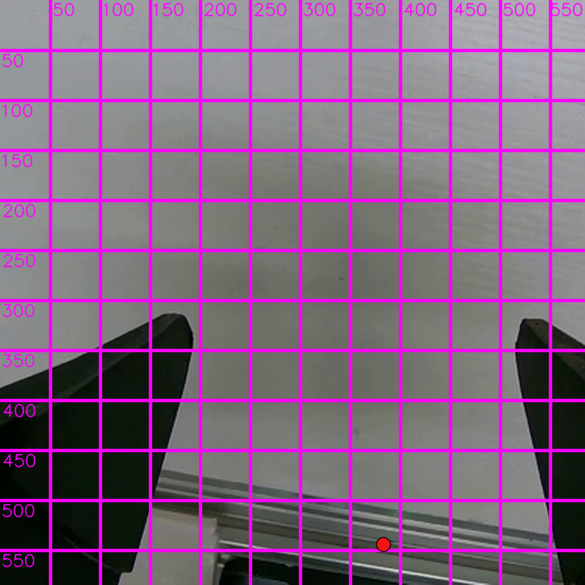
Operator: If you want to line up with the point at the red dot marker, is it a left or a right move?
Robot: Right.
